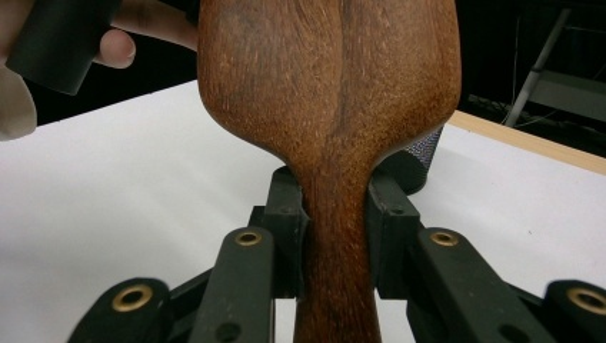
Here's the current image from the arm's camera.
(1) From the camera's point of view, is the spot at (x=267, y=176) or the spot at (x=358, y=309) farther away?
Solution: The spot at (x=267, y=176)
(2) farther from camera: the spot at (x=446, y=39) or the spot at (x=245, y=177)?
Solution: The spot at (x=245, y=177)
(3) please estimate depth for the spot at (x=182, y=135)
Measure in centimetres.
Solution: 38.5 centimetres
(4) what is distance of the spot at (x=222, y=37) to the camera
Measure in centimetres.
Solution: 9.2 centimetres
(5) What is the distance between the camera and the spot at (x=533, y=172) in centimetres?
Solution: 34.4 centimetres
